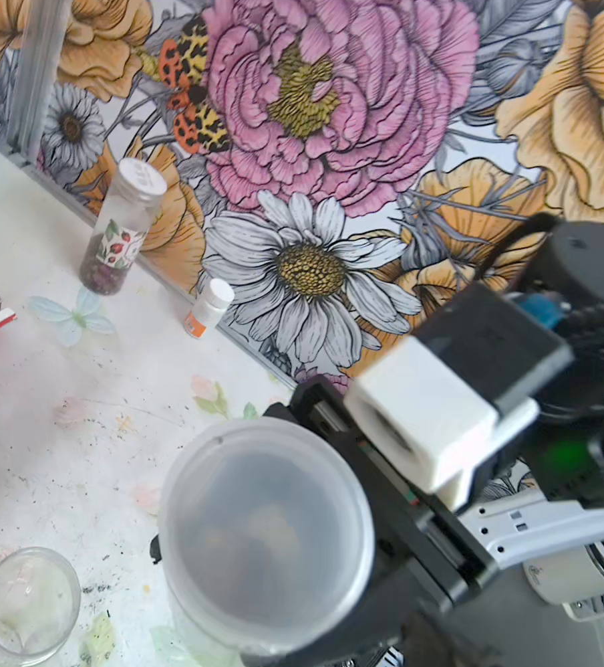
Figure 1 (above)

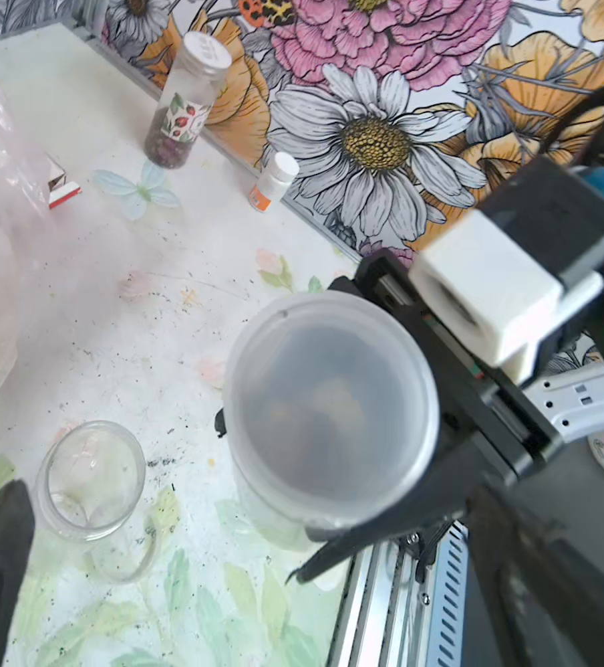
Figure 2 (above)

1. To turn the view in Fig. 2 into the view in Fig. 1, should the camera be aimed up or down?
up
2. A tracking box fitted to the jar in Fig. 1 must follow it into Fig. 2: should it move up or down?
up
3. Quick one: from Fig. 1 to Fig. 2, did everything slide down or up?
up
